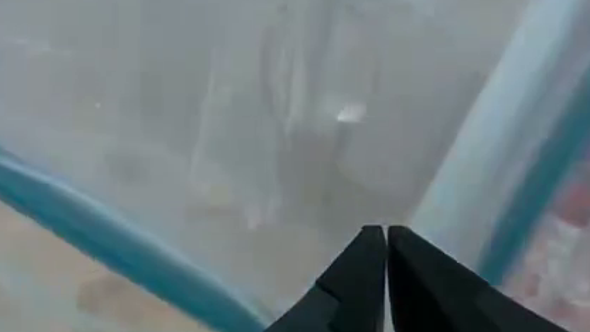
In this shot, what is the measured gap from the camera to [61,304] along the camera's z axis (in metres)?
0.203

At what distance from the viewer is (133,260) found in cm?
21.0

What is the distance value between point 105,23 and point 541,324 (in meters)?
0.205

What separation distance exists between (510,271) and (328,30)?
134 millimetres

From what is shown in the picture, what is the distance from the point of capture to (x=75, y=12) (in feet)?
0.684

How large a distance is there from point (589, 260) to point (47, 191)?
23.0 cm

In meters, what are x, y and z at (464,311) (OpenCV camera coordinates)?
(0.024, 0.021, 0.063)

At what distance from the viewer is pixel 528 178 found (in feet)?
0.641

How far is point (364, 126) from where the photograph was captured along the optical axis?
8.13 inches

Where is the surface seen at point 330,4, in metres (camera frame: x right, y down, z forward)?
(0.016, -0.071, 0.202)

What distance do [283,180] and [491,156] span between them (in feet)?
0.311

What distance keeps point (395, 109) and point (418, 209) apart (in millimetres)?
46

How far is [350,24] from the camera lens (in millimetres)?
201

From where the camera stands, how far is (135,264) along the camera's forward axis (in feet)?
0.692

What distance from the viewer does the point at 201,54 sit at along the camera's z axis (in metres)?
0.204

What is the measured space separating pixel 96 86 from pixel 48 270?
8.0 centimetres

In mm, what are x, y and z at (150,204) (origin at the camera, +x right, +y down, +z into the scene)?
(-64, 17, 216)

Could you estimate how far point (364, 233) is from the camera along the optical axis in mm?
99
